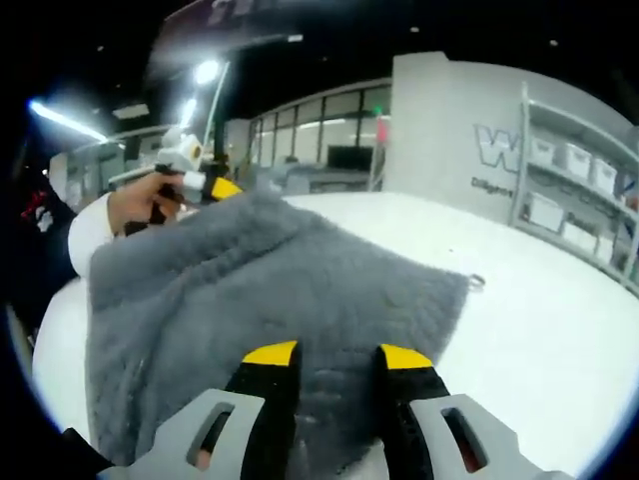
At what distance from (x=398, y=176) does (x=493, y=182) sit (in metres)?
1.21

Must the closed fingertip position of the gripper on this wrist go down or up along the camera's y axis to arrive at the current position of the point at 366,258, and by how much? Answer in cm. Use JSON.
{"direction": "up", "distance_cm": 4.6}

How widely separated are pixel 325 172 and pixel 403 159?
102.8 cm

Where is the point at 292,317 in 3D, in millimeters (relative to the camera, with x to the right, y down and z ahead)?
(-26, 43, 128)

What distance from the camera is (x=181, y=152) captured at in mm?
223

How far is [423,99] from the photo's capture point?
1.94 metres

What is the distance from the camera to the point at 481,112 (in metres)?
1.60

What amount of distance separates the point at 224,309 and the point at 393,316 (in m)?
0.11

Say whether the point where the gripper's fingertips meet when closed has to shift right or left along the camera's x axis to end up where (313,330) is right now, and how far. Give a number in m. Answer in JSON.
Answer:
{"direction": "left", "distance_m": 0.023}

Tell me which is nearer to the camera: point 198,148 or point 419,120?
point 198,148

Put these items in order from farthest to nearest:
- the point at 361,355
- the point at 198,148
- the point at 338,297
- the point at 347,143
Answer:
the point at 347,143
the point at 198,148
the point at 338,297
the point at 361,355

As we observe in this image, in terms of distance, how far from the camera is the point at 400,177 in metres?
2.49

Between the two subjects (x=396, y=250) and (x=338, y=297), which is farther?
(x=396, y=250)

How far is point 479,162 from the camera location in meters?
1.84

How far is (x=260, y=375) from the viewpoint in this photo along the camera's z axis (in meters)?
0.07

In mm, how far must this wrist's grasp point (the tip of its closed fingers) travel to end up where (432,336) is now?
59

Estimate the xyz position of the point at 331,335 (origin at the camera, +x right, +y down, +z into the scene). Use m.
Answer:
(-0.001, 0.051, 0.117)

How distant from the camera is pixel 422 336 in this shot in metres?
0.12

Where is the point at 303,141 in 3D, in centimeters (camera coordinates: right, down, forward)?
(-68.7, -245.1, 436.4)

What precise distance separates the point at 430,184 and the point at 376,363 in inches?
104.93

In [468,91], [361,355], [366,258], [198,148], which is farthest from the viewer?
[468,91]

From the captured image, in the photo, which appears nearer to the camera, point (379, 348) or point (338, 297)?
point (379, 348)

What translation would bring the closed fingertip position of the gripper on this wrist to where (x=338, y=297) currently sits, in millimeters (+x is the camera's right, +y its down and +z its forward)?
(-7, -21, 22)

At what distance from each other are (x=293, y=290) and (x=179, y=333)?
88 millimetres

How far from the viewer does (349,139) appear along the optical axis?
11.665 feet

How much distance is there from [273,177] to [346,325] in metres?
2.35

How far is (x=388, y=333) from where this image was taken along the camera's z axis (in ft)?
0.39
